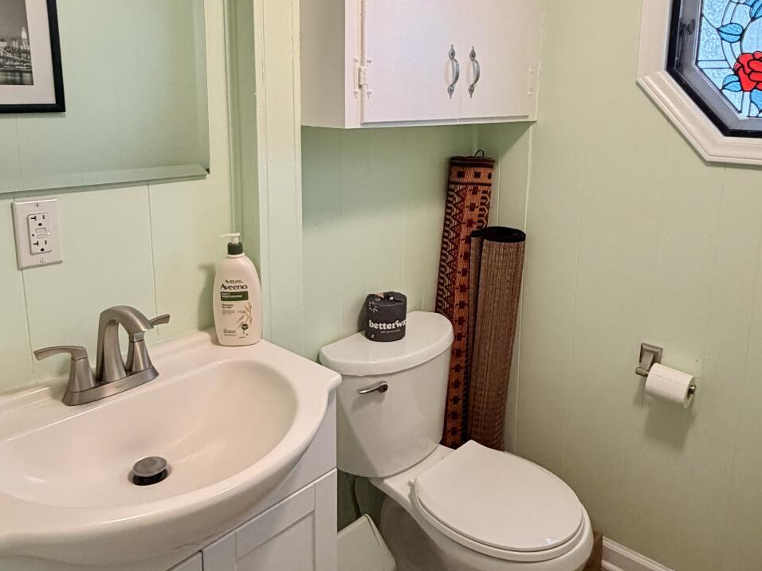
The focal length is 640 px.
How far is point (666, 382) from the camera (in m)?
1.618
